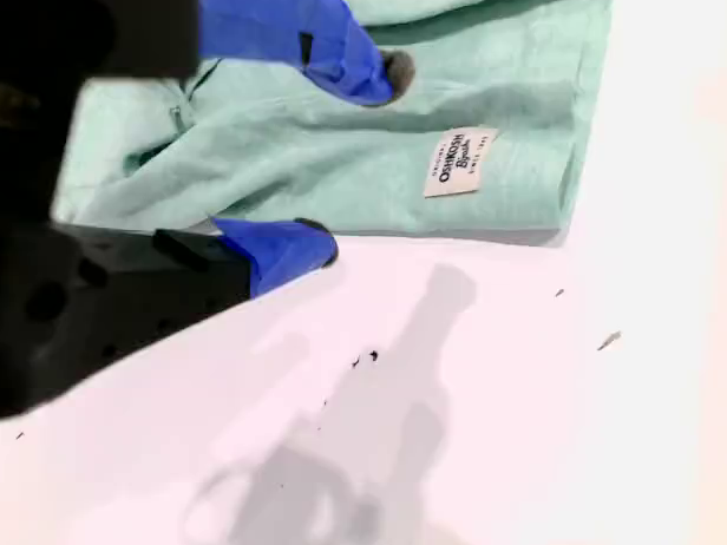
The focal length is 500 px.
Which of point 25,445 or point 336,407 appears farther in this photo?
point 25,445

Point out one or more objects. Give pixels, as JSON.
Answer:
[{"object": "sewn label", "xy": [456, 163]}]

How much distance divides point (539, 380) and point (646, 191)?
6.8 cm

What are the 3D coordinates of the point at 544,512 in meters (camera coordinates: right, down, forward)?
(0.049, 0.072, 0.140)

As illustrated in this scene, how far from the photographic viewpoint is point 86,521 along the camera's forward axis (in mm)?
221

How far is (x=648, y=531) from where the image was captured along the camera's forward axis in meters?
0.128

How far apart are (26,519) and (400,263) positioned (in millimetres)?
211

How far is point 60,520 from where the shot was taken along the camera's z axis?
0.751ft

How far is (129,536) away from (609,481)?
0.180 m

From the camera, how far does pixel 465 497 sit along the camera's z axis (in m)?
0.152

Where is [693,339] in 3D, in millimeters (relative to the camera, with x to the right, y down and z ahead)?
(87, 19, 133)

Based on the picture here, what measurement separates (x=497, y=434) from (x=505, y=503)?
2.0 cm

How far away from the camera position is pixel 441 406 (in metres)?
0.162

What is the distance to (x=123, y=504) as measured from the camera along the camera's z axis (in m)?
0.215

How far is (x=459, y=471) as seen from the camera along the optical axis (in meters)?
0.155

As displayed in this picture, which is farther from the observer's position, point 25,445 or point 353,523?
point 25,445

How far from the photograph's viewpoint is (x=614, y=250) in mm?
147

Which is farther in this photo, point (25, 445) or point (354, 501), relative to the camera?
point (25, 445)
